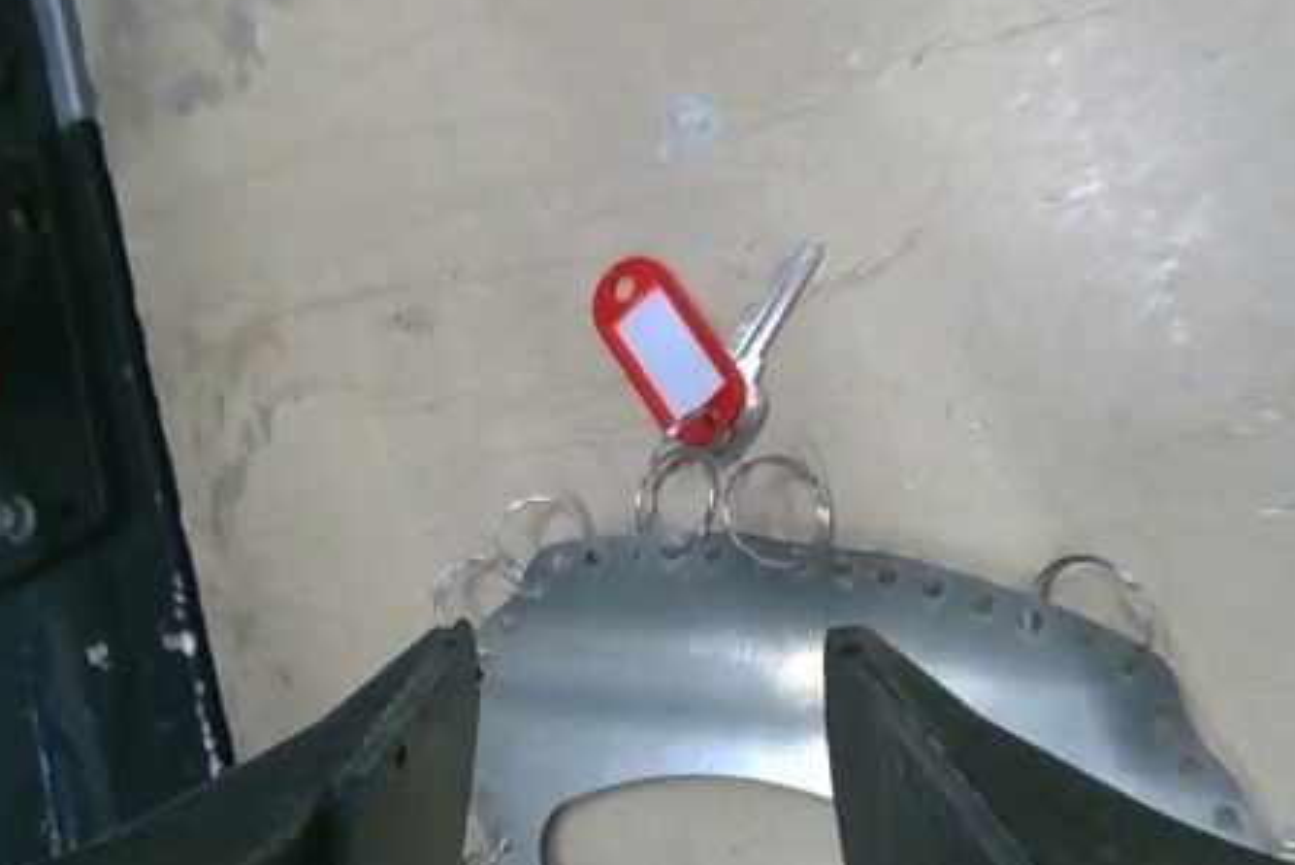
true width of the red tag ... 0.021m.
